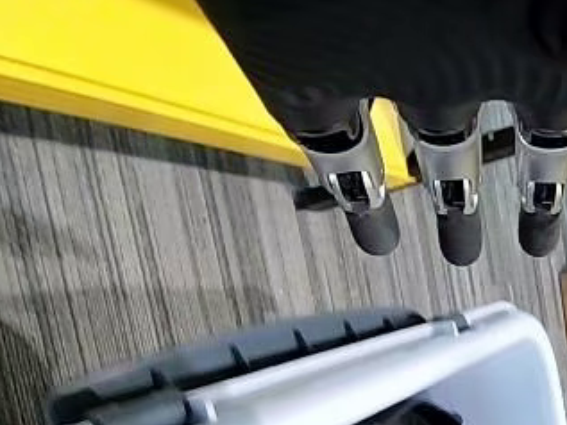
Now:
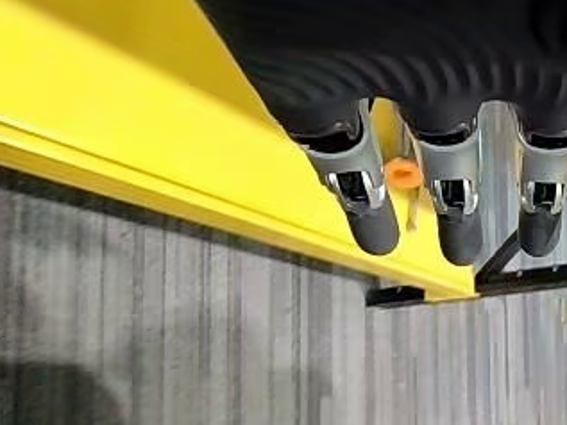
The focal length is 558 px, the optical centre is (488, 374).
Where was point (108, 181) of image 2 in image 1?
out of view
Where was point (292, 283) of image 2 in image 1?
[202, 187]
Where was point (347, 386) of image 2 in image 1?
[291, 298]
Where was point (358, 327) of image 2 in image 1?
[292, 234]
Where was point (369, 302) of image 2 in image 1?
[299, 205]
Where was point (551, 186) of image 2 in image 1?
on the gripper
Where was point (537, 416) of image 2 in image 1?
hidden
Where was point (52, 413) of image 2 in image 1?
out of view
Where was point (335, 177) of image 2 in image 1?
on the gripper
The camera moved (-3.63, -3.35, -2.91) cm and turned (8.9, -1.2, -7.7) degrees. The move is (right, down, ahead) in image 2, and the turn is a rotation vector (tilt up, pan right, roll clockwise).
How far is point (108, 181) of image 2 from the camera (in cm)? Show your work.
Match in image 1: out of view, so can't triangulate
Depth by eye ~ 38.2 cm
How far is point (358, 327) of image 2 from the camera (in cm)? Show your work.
Match in image 1: (292, 234)
Lens distortion: small
Without the rotation = (292, 234) rotated by (-8.9, 1.2, 7.7) degrees = (325, 301)
Parallax in x = 325 - 358 = -33 px
Pixels from centre = 325 - 488 = -163 px
Depth = (focal length * move right - pixels from centre * move ahead) / parallax = (558 * (-3.63) - (-163) * (-2.91)) / (-33) = (-2025.54 - 474.33) / (-33) = -2499.87 / (-33) = 75.8 cm
